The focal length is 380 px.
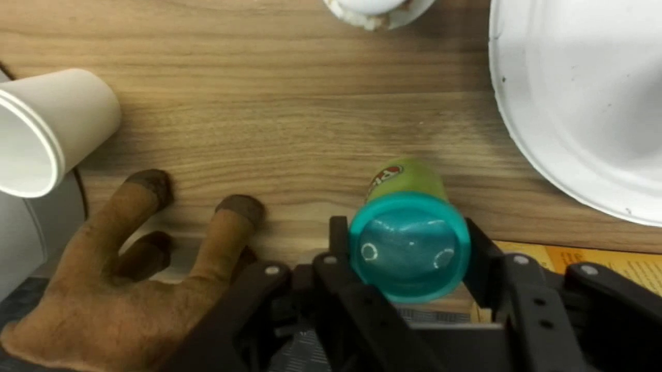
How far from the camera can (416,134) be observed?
21.7 cm

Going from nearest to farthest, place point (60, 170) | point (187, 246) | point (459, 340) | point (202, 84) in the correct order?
point (459, 340), point (60, 170), point (202, 84), point (187, 246)

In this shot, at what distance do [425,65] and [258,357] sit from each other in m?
0.16

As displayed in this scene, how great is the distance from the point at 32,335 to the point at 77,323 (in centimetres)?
2.0

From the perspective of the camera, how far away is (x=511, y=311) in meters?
0.10

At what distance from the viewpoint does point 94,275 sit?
0.20 m

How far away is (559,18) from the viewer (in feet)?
0.56

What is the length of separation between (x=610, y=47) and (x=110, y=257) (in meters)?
0.28

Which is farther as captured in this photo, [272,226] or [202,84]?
[272,226]

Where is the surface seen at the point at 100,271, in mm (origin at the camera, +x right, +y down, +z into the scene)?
(-127, 45, 207)

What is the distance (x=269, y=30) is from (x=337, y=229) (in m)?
0.12

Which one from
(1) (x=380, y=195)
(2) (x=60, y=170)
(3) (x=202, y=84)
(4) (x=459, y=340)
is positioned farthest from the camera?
(3) (x=202, y=84)

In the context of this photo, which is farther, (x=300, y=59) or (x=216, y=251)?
(x=216, y=251)

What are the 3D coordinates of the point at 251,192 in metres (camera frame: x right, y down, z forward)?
(-0.057, 0.003, 0.263)

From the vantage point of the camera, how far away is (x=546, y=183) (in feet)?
0.71

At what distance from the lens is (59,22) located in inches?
8.77

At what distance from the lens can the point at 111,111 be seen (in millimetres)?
239

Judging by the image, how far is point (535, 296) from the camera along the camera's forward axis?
9.8 cm

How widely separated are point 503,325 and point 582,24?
147mm

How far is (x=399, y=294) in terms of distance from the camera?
0.501 ft

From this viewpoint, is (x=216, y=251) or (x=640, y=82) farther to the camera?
(x=216, y=251)

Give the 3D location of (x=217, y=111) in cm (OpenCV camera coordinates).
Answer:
(-7.1, -4.7, 23.4)

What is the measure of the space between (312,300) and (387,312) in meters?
0.03
